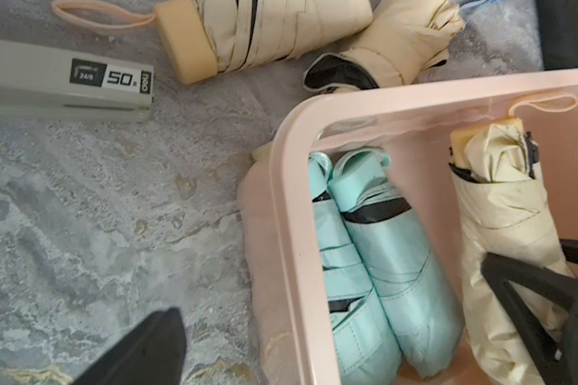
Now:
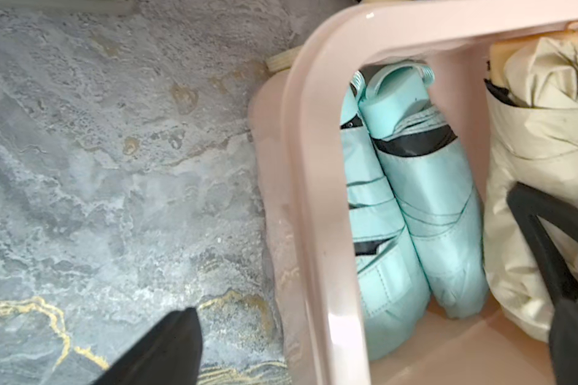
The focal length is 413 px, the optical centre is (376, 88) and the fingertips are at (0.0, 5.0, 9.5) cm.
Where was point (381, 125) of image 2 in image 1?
[346, 198]
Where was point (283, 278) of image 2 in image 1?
[269, 345]
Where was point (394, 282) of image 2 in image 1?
[366, 338]
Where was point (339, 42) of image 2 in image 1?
[306, 118]
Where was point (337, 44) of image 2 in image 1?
[304, 120]
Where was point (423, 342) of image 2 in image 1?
out of view
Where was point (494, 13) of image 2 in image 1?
[421, 96]
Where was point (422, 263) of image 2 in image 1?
[390, 321]
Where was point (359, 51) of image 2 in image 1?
[318, 122]
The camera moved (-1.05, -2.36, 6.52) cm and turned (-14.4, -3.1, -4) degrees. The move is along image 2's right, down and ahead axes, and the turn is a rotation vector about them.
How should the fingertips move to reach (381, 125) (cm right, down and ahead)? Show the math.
Same point in image 1: (346, 198)
Lens distortion: small, but non-square pixels can throw off triangulation
Depth by eye ≈ 24.2 cm
Right of the camera ≈ 0.3 cm
Down from the camera ≈ 2.0 cm
Offset = (right, down, depth) - fingertips = (0.3, 2.0, 24.2) - (0.0, 5.0, 9.5) = (0.3, -3.0, 14.7) cm
Between the fingers? no
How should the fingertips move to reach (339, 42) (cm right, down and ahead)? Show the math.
Same point in image 1: (306, 118)
Lens distortion: small, but non-square pixels can throw off triangulation
Depth by eye ≈ 11.7 cm
Right of the camera = (x - centre x) * depth / focal length = (339 - 376) * 11.7 / 413 = -1.0 cm
Down from the camera = (y - centre y) * depth / focal length = (42 - 88) * 11.7 / 413 = -1.3 cm
Offset = (right, down, depth) - fingertips = (-1.0, -1.3, 11.7) - (0.0, 5.0, 9.5) = (-1.0, -6.3, 2.2) cm
Between the fingers? no
